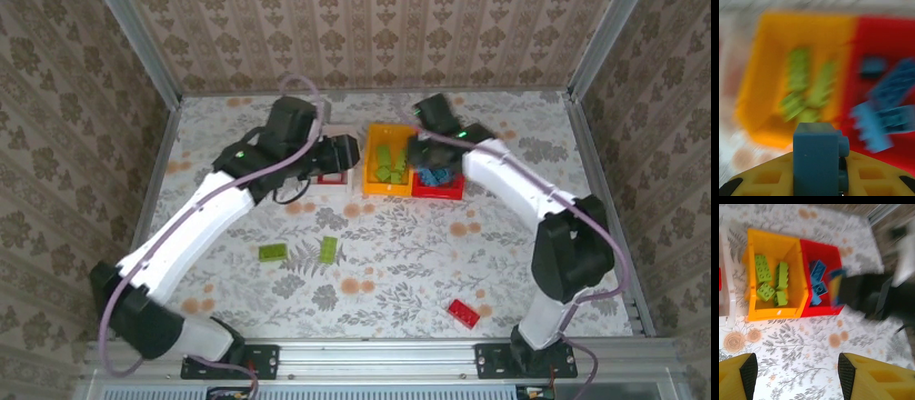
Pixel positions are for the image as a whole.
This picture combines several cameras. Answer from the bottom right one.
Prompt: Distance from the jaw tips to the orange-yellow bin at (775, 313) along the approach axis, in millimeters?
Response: Approx. 223 mm

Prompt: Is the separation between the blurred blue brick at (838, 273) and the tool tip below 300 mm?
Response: Yep

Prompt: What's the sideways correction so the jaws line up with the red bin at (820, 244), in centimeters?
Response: Right: 6 cm

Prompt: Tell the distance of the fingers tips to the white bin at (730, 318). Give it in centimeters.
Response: Approx. 23 cm

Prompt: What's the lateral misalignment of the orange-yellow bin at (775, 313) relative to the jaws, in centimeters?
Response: Left: 4 cm

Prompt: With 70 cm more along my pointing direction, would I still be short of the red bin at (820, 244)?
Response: Nope

